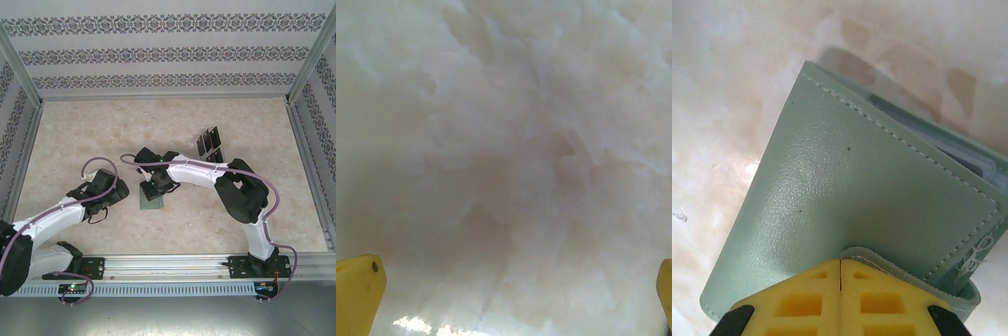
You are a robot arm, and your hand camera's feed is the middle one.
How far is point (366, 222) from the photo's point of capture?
4.36 inches

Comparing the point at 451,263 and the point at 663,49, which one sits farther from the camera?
the point at 663,49

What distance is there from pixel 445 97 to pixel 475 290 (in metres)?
0.084

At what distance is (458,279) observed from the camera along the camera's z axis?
0.387 feet

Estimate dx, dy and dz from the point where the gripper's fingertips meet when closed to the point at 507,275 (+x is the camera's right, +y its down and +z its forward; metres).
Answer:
(-0.004, 0.013, 0.030)

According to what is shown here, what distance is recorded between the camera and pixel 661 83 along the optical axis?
0.474 feet

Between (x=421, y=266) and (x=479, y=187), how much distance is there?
0.132 ft

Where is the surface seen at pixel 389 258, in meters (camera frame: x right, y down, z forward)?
(-0.046, 0.036, 0.112)

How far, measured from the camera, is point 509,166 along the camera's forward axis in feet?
0.408

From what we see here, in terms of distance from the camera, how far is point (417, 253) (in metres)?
0.115

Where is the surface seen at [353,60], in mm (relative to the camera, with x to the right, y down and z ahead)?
(-59, -42, 111)

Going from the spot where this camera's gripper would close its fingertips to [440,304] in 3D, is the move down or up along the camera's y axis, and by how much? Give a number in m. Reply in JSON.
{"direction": "down", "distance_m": 0.022}

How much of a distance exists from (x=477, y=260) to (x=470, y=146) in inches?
1.94

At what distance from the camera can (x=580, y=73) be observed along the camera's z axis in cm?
13.4

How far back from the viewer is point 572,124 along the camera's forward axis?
13.2 cm

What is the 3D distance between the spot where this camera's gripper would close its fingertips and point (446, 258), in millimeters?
39

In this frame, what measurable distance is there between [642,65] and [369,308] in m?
0.162

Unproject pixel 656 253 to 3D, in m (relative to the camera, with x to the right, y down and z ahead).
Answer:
(0.081, 0.046, 0.141)

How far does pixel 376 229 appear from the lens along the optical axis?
11.2cm

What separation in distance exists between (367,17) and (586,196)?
123 millimetres

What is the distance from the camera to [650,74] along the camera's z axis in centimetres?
14.3

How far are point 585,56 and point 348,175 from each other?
119mm

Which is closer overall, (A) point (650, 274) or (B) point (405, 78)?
(B) point (405, 78)

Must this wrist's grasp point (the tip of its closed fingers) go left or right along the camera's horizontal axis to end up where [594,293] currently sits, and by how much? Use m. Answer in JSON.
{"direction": "right", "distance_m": 0.038}
